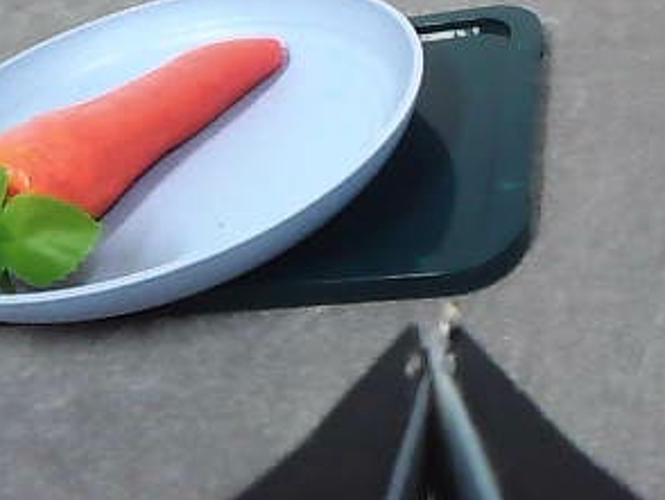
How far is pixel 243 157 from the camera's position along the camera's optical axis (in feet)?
1.230

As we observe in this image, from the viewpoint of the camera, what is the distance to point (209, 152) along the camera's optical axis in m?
0.382

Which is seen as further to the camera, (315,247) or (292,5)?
(292,5)

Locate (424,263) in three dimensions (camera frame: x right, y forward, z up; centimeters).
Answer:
(2.8, 30.7, -0.4)

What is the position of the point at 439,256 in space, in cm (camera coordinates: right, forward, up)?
(3.2, 30.8, -0.2)

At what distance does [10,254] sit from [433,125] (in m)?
0.149

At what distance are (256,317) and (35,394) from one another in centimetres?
6.8

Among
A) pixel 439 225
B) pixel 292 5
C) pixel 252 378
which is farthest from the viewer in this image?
pixel 292 5

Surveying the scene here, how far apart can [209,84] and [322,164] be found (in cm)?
6.2

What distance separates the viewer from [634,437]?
0.249 meters

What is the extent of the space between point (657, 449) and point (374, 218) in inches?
4.86

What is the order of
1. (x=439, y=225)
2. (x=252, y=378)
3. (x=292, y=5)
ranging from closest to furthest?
1. (x=252, y=378)
2. (x=439, y=225)
3. (x=292, y=5)

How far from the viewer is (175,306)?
0.332 meters

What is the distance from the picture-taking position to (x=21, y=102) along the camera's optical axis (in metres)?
0.421

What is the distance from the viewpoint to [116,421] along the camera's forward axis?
0.303m

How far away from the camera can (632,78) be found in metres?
0.365

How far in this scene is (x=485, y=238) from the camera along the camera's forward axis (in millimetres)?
309

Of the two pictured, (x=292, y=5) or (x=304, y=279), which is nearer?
(x=304, y=279)

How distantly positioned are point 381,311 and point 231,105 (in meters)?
0.132

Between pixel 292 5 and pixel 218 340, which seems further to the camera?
pixel 292 5

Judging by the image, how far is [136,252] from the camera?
34.7cm

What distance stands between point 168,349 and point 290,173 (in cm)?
7.7

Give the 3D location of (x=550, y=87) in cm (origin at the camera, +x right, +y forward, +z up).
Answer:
(8.2, 37.3, 6.1)
